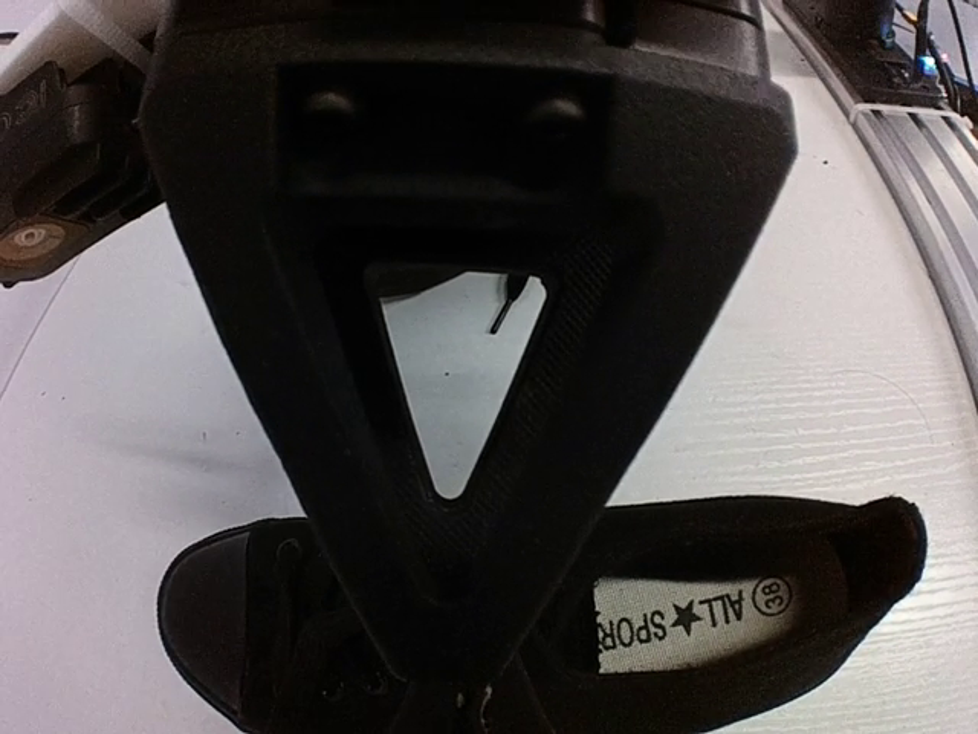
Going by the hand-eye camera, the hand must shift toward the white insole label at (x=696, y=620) down.
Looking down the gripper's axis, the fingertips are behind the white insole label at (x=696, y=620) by 1.0 inches.
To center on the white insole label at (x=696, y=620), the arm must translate right.
